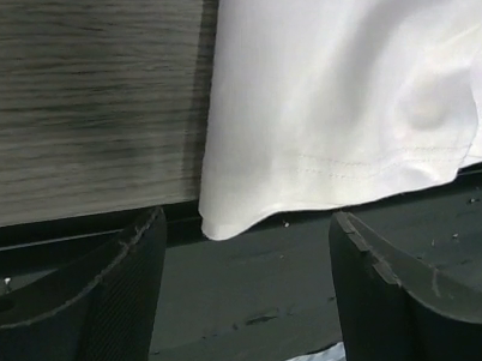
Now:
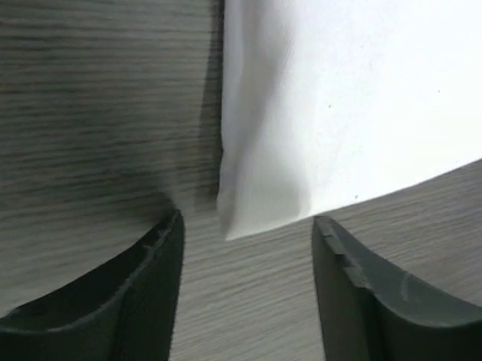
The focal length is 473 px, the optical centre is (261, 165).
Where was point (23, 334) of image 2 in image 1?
on the gripper
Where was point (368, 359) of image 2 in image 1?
on the gripper
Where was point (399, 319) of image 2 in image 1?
on the gripper
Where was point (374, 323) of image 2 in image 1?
on the gripper
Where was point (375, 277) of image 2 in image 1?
on the gripper
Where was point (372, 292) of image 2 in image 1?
on the gripper
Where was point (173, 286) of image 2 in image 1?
on the gripper
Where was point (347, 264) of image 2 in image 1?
on the gripper
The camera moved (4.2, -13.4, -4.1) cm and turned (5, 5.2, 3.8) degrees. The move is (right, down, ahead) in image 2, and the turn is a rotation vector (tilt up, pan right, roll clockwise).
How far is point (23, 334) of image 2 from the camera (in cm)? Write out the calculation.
Match in image 1: it moves with the camera, so can't triangulate
Depth by eye ≈ 4.4 cm
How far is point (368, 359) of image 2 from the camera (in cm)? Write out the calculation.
Match in image 1: it moves with the camera, so can't triangulate
Depth by eye ≈ 8.1 cm
